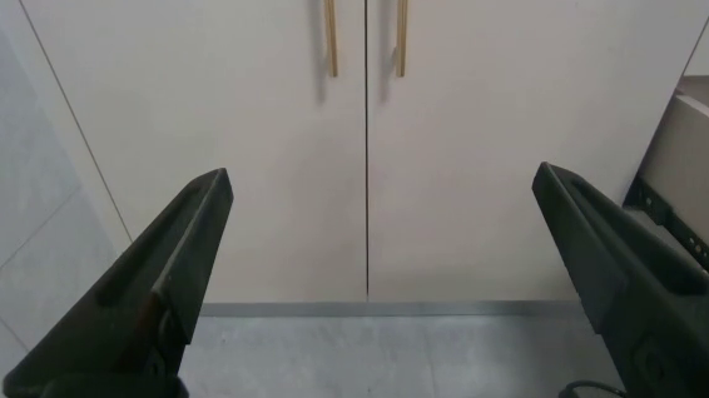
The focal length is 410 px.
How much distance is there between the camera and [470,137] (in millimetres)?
533

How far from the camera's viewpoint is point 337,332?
82.3 cm

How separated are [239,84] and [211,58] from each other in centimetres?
4.3

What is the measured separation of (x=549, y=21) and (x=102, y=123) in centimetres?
56.2

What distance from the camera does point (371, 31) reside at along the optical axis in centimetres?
45.3

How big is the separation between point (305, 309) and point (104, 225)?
1.327 ft

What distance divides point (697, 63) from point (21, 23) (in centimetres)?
78.3

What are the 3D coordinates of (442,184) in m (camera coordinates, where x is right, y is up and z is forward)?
(0.127, 0.021, 0.583)

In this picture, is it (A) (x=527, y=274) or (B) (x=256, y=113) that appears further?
(A) (x=527, y=274)

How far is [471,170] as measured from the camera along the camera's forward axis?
22.33 inches

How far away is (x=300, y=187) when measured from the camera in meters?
0.59

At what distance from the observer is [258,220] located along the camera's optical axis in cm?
62.7

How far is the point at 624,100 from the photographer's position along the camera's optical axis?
1.635 feet

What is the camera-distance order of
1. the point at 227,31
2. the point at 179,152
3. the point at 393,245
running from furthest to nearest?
the point at 393,245
the point at 179,152
the point at 227,31

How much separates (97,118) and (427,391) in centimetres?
68.3

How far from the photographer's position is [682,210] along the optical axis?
503 millimetres

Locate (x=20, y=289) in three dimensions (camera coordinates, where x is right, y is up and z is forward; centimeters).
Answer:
(-40.4, -11.0, 47.9)

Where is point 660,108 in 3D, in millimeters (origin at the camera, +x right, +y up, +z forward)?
(388, 115, 503)

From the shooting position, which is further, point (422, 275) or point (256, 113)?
point (422, 275)

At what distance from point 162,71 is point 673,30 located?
1.949 ft

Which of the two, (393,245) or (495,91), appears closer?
(495,91)

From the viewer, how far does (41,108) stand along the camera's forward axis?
1.665ft

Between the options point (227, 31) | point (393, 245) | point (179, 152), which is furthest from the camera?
point (393, 245)
